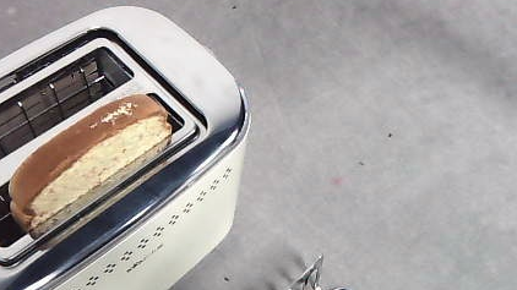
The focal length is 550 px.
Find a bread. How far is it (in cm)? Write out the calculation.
Pixel: (90, 157)
Endpoints: (11, 209), (163, 108)
Size in the image = √((163 − 11)² + (209 − 108)²) = 182 px
True size ≈ 10.5 cm
Distance = focal length × true size / size in the image = 550 × 10.5 / 182 = 31.7 cm
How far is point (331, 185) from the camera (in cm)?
57.9
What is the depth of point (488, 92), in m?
0.654
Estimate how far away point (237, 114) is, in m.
0.387
